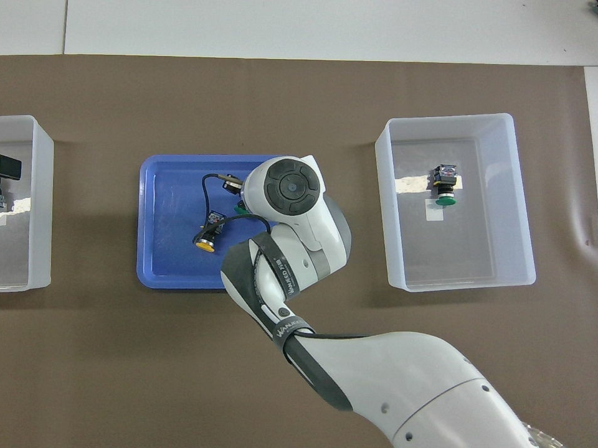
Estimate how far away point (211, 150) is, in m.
0.89
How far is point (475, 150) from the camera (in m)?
0.90
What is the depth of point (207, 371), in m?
0.84
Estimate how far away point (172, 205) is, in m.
0.88
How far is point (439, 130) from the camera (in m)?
0.90
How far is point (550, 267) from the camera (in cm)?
87.0
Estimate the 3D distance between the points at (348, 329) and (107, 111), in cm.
67.7
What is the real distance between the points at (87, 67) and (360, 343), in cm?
80.9
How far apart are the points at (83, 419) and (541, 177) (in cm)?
104.9
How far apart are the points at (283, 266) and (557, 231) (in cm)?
68.8
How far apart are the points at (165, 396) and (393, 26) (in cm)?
92.2
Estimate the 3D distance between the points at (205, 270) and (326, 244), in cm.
36.4
